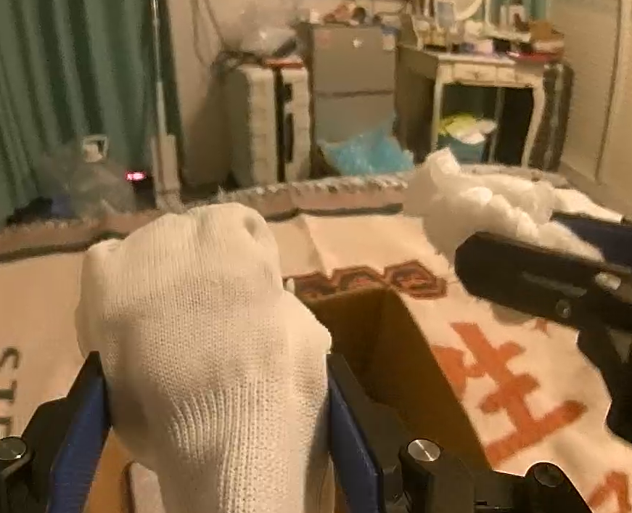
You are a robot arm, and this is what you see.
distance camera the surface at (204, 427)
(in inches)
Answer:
Roughly 3.3 inches from the viewpoint.
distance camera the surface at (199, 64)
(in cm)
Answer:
It's about 187.8 centimeters away.
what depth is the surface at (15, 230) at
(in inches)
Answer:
Depth: 19.5 inches.
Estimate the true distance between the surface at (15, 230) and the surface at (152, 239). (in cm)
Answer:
It's about 52.4 centimeters.
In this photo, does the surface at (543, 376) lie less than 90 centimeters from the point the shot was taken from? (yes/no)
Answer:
Yes.
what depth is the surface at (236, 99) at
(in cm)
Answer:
Roughly 176.8 centimeters from the viewpoint.
